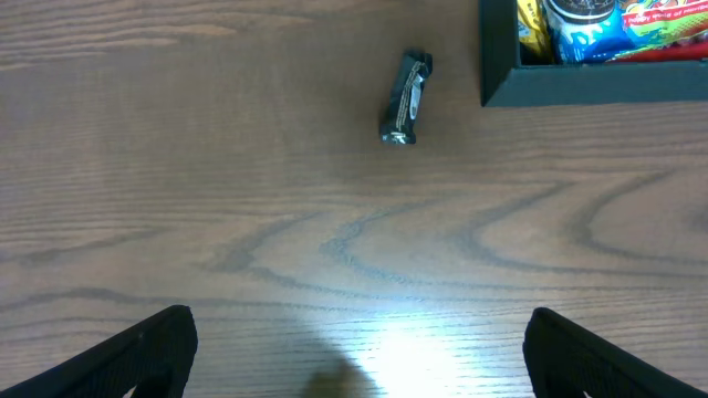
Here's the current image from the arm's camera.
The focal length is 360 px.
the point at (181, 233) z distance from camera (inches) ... 13.1
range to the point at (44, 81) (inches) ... 14.1
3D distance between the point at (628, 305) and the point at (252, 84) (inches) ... 14.9
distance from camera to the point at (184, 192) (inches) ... 13.2
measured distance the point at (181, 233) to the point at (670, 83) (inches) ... 16.1
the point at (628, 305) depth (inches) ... 11.5
